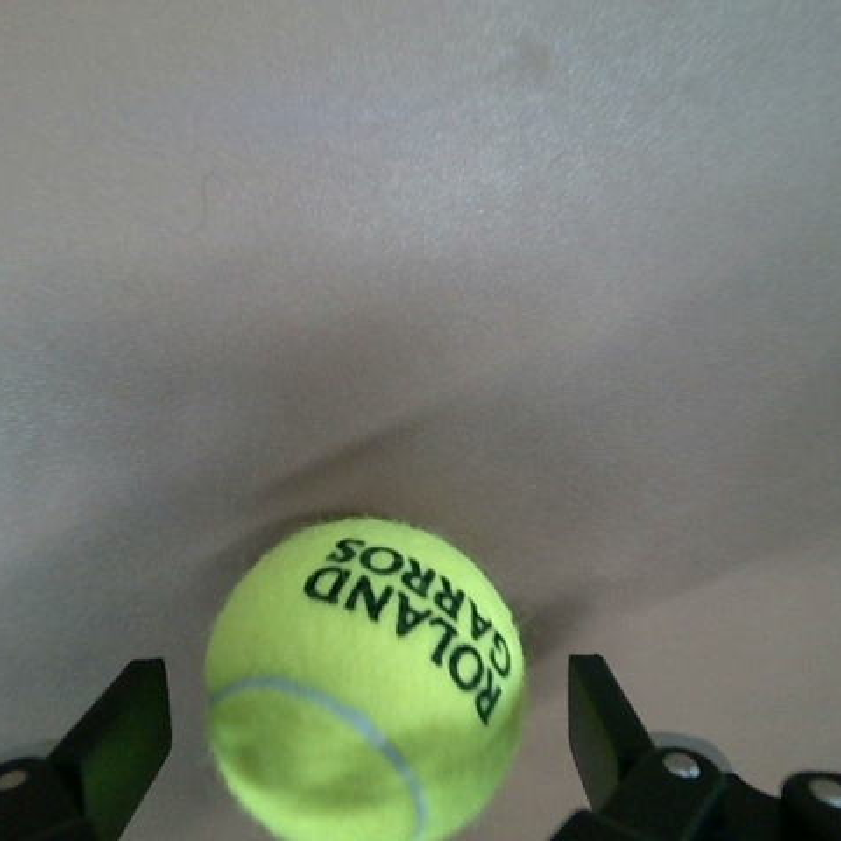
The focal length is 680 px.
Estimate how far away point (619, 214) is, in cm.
16.2
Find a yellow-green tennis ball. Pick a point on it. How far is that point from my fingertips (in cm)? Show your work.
Where the fingertips would meet: pixel (369, 670), depth ≈ 16.4 cm
Yellow-green tennis ball: pixel (368, 701), depth ≈ 12.0 cm
Ahead = object depth - fingertip depth = 12.0 - 16.4 = -4.4 cm
Right of the fingertips ≈ 0.3 cm
Down from the fingertips ≈ -1.0 cm
Straight-line distance = √(ahead² + right² + down²) = √((-4.4)² + 0.3² + (-1.0)²) = 4.5 cm
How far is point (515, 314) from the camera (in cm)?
16.6
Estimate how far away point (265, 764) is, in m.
0.123
